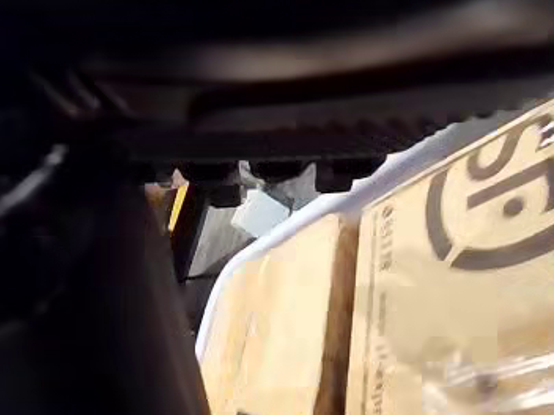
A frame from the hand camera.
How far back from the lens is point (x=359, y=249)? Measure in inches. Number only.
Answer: 10.9
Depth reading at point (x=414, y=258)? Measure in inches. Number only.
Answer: 9.4
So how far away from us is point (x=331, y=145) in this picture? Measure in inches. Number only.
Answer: 2.7
